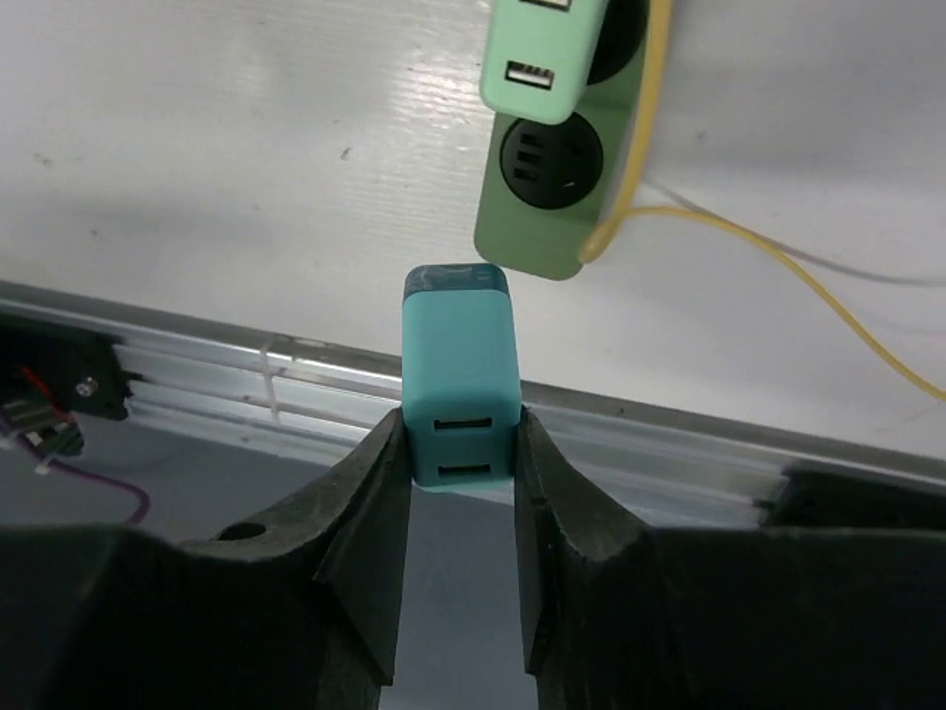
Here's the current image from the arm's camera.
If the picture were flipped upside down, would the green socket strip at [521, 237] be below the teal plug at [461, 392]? yes
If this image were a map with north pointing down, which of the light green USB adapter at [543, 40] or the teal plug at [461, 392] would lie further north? the teal plug
